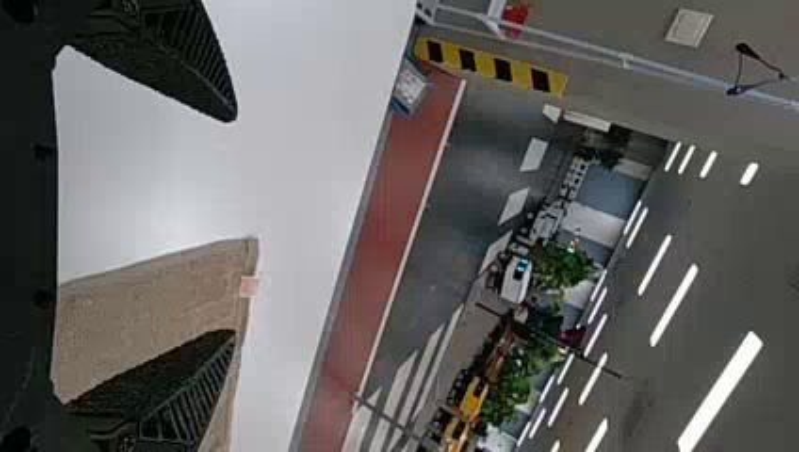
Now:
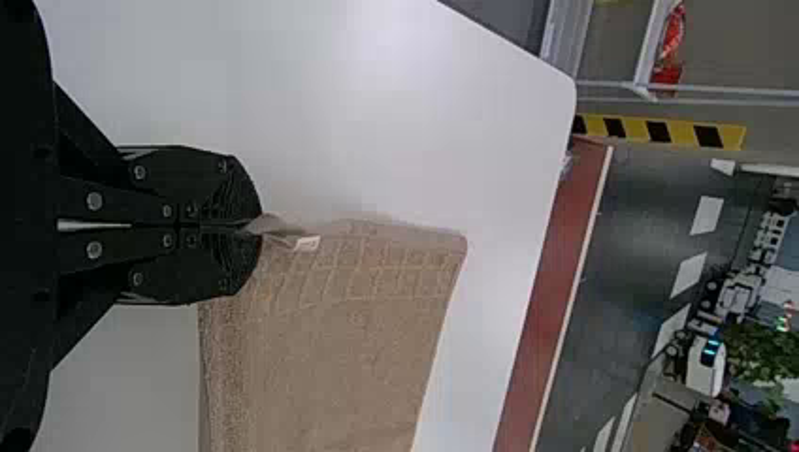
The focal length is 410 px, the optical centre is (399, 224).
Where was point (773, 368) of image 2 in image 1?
[560, 279]
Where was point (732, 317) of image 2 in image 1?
[540, 241]
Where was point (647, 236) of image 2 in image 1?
[485, 169]
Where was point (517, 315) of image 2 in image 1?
[344, 226]
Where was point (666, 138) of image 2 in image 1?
[508, 77]
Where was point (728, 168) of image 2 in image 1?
[554, 116]
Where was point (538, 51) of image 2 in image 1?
out of view
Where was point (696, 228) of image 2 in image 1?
[524, 166]
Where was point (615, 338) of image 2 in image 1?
[450, 257]
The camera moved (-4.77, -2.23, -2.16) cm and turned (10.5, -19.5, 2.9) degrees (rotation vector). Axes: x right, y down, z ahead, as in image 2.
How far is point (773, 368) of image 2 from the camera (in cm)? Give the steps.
Match in image 1: (560, 279)
Lens distortion: small
With the camera's turn undone = (560, 279) rotated by (-10.5, 19.5, -2.9) degrees = (775, 368)
Parallax in x = 775 - 773 = 2 px, too small to triangulate
Depth by eye ~ 698.9 cm
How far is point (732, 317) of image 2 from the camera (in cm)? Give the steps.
Match in image 1: (540, 241)
Lens distortion: small
With the camera's turn undone = (540, 241) rotated by (-10.5, 19.5, -2.9) degrees = (735, 317)
Parallax in x = 735 - 732 = 3 px, too small to triangulate
Depth by eye ~ 779.5 cm
